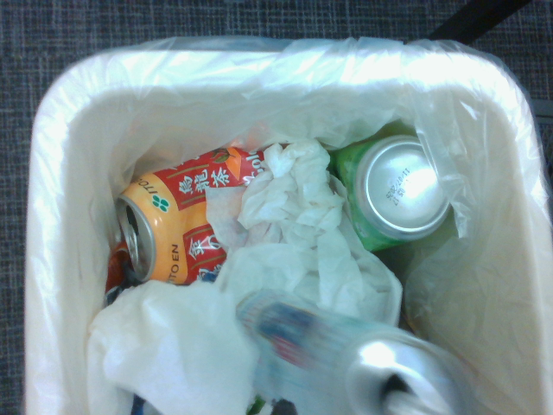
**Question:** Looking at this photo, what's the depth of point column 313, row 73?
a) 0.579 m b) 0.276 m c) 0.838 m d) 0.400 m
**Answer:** b) 0.276 m

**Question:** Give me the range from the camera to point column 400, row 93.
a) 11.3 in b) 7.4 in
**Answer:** a) 11.3 in

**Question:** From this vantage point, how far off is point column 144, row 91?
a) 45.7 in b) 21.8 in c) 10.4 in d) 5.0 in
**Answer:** c) 10.4 in

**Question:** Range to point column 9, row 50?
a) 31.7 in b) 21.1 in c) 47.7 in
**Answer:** b) 21.1 in

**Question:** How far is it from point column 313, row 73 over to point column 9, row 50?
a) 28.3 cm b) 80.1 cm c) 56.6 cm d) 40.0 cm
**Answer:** d) 40.0 cm

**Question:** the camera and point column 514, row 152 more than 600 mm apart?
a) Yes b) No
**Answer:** b) No

